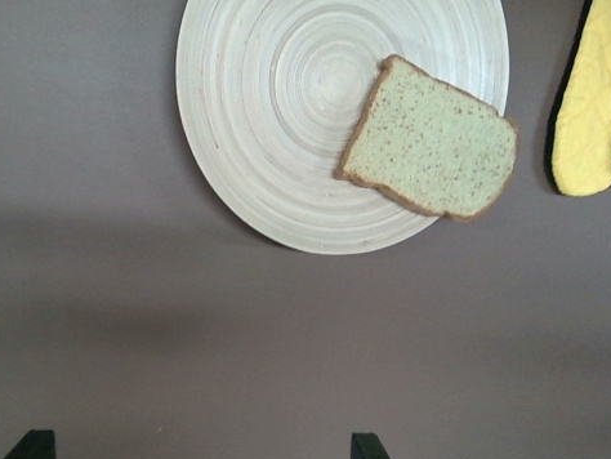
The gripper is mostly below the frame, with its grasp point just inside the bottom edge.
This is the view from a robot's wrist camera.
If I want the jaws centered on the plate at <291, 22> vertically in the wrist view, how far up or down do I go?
24 centimetres up

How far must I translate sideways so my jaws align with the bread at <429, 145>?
18 centimetres right

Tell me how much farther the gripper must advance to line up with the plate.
28 centimetres

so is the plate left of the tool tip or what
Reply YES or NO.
NO

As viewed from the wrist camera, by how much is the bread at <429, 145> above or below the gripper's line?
13 centimetres up

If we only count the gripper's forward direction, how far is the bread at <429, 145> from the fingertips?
29 centimetres

